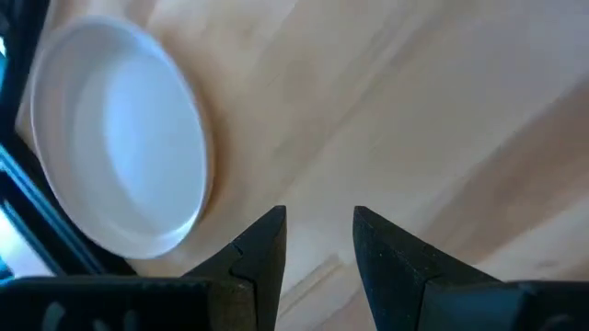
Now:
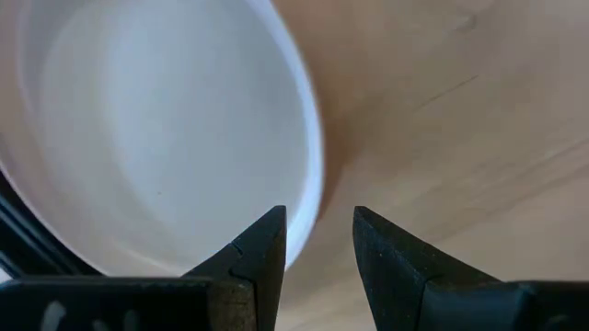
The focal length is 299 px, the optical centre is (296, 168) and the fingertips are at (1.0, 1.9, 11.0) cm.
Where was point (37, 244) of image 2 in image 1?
[58, 226]
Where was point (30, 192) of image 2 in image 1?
[60, 192]
